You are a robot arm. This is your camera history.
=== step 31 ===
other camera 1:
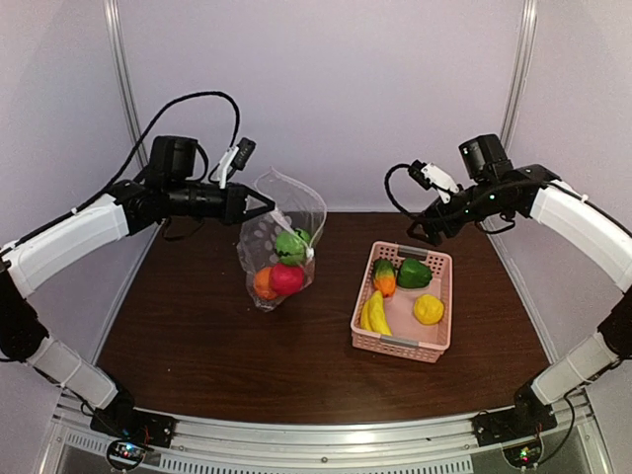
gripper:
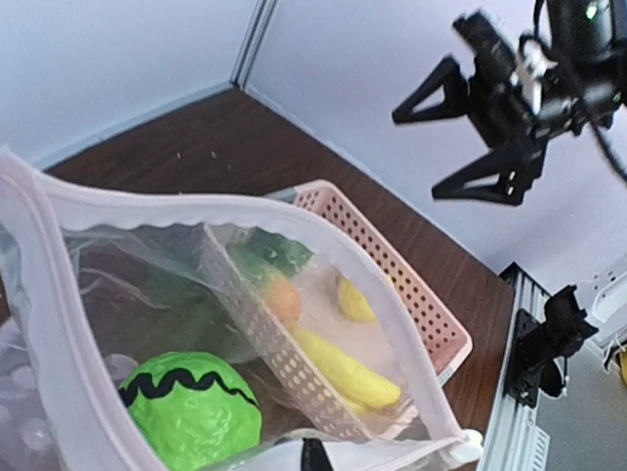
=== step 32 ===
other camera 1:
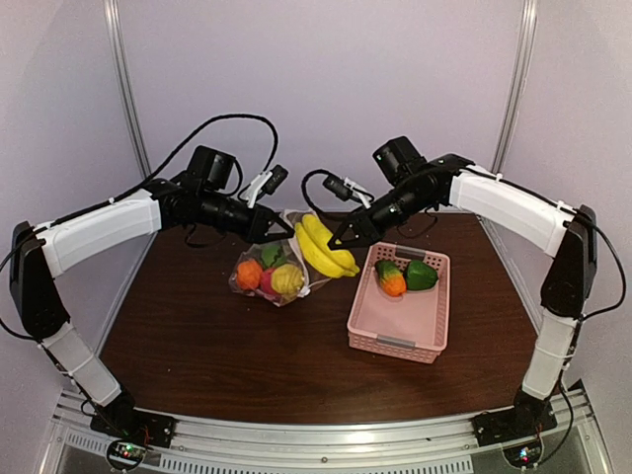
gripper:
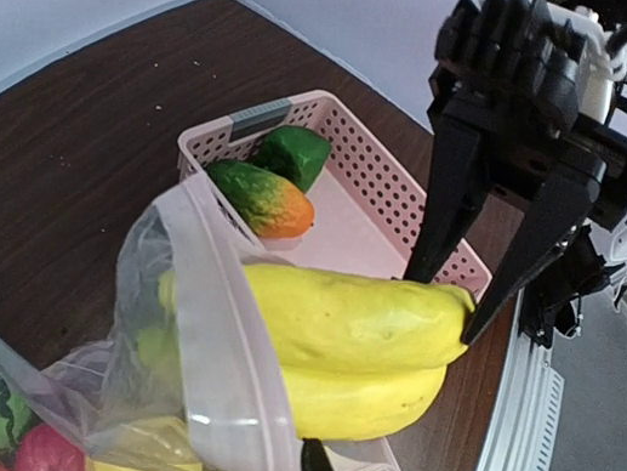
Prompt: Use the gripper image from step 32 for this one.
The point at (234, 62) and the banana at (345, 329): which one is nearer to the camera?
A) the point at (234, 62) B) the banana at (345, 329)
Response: B)

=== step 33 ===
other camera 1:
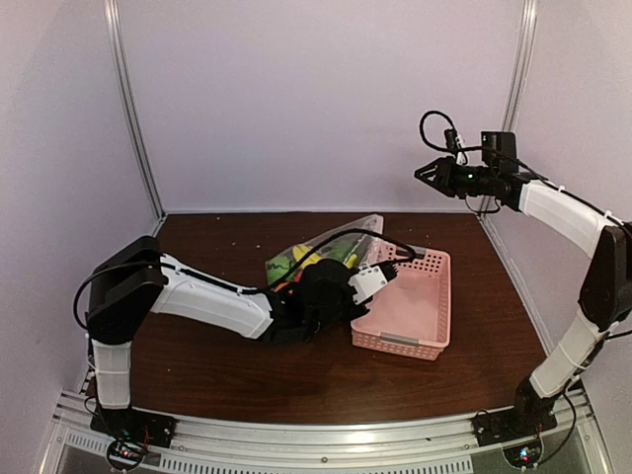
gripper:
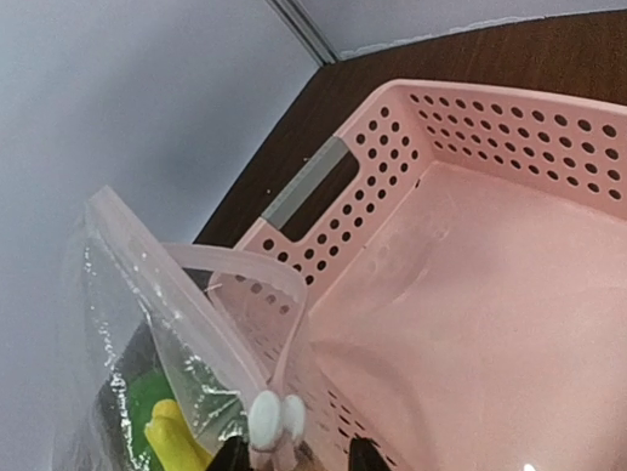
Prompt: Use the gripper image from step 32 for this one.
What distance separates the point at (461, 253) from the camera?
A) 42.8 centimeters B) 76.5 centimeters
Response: A)

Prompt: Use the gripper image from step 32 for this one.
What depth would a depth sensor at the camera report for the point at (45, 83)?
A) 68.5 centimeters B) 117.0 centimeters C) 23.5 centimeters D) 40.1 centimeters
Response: D)

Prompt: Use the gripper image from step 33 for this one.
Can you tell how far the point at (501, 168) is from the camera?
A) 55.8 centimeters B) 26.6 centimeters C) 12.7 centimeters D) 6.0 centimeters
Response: B)

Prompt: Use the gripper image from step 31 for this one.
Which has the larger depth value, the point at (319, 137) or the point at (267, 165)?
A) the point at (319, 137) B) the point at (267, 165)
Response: A)

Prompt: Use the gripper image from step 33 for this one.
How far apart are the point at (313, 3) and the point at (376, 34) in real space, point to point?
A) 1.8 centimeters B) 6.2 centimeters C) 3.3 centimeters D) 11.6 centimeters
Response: D)

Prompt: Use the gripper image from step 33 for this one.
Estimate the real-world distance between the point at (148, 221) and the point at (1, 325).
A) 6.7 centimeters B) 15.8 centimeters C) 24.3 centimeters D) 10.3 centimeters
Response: C)

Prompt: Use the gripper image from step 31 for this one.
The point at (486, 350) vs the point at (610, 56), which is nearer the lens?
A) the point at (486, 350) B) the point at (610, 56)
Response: B)

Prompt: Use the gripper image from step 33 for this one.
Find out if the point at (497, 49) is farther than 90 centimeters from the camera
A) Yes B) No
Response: B)

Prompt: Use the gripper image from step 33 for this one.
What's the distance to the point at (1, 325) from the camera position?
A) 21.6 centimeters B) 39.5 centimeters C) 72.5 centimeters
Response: B)

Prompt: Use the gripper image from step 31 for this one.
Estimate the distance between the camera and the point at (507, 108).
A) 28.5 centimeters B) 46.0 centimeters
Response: A)

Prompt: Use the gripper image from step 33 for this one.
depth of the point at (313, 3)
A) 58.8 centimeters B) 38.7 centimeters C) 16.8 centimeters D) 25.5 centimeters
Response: A)

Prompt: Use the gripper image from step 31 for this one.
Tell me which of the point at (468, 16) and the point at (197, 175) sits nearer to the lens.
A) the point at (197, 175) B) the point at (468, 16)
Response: B)

